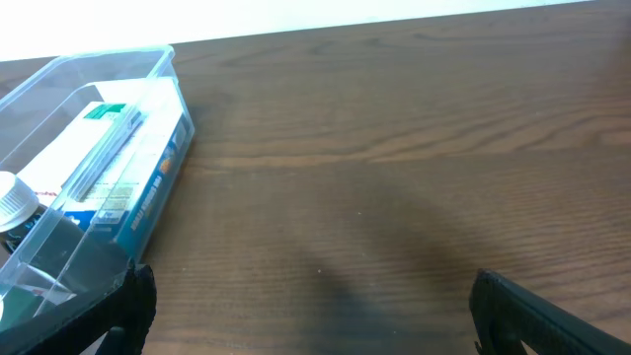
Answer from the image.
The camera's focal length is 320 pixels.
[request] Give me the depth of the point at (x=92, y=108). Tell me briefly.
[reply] Around 13 inches.
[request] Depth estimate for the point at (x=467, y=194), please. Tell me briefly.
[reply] Estimated at 11 inches.
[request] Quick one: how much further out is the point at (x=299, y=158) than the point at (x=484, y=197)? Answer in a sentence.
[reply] My estimate is 2 inches.
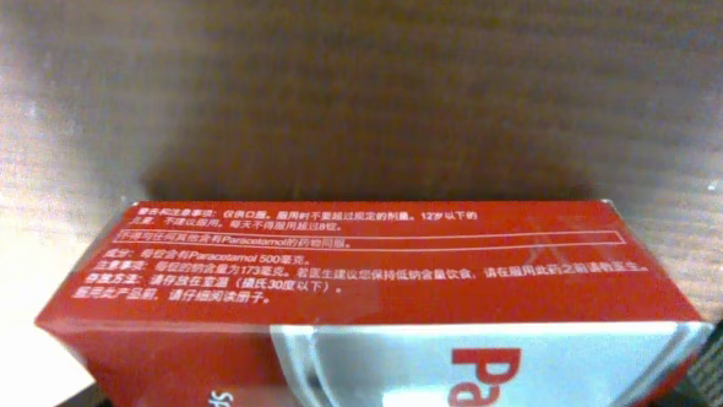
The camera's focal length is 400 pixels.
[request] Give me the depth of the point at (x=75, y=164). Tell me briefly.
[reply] Around 3 inches.
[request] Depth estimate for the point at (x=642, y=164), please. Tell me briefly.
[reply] Estimated at 3 inches.
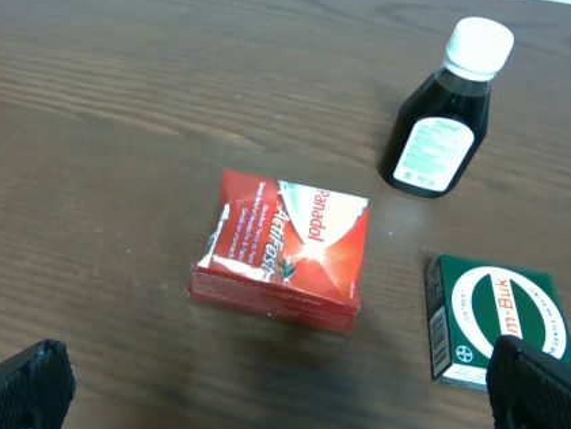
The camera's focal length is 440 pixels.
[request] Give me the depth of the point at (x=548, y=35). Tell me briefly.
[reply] Around 19 inches.
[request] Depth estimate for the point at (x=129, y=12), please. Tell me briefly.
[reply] Estimated at 16 inches.
